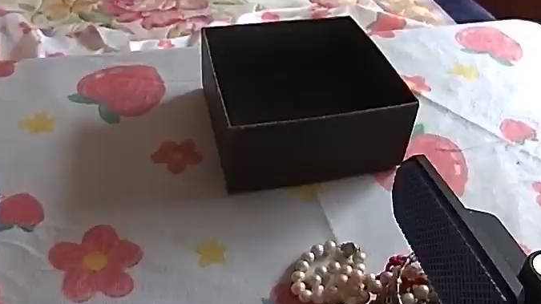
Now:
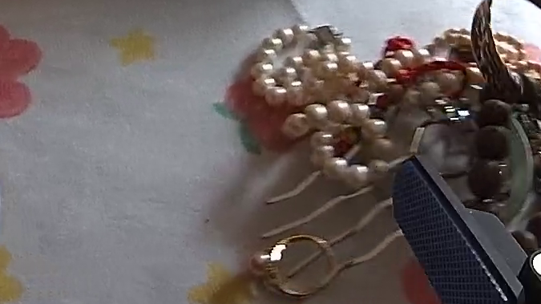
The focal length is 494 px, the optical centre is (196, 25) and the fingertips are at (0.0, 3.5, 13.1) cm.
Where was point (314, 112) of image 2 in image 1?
out of view
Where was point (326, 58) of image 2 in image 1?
[344, 270]
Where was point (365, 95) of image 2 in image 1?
[367, 297]
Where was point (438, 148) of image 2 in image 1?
out of view
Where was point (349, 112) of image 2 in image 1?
out of view
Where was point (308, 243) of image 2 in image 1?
out of view
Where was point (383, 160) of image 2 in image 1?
out of view
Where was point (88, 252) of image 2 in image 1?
out of view
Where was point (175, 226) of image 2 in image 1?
out of view
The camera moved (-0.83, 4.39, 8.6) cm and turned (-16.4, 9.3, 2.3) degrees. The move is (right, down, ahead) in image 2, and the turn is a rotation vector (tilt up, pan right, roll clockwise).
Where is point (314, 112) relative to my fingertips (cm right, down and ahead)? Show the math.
In image 1: out of view, so can't triangulate
Depth ≈ 16.1 cm
Right of the camera ≈ 4.0 cm
Down from the camera ≈ 2.9 cm
From the fingertips = (right, down, depth) − fingertips = (4.0, 2.9, 16.1) − (0.0, 3.5, 13.1) = (4.0, -0.6, 3.0) cm
Between the fingers? no
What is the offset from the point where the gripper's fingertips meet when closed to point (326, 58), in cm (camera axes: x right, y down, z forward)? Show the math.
In image 1: (344, 270)
Lens distortion: too large to triangulate
Depth ≈ 19.3 cm
Right of the camera = (x − centre x) × depth / focal length = (326 − 196) × 19.3 / 494 = 5.1 cm
Down from the camera = (y − centre y) × depth / focal length = (58 − 25) × 19.3 / 494 = 1.3 cm
From the fingertips = (right, down, depth) − fingertips = (5.1, 1.3, 19.3) − (0.0, 3.5, 13.1) = (5.1, -2.2, 6.2) cm
Between the fingers? no
